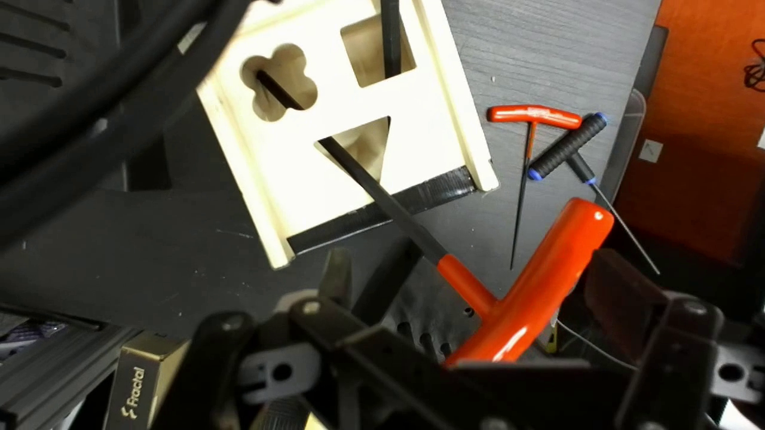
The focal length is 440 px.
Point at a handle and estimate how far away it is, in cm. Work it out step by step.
Location: (562, 150)
Edges: (529, 176), (604, 116)
Size in pixels = √((604 - 529)² + (176 - 116)²) = 96 px
Actual size ≈ 7.9 cm
Distance from the camera = focal length · actual size / size in pixels = 440 · 7.9 / 96 = 36.2 cm
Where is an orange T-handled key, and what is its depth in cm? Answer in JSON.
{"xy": [535, 114], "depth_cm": 36.8}
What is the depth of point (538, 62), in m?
0.371
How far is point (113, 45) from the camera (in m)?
0.330
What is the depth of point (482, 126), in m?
0.378
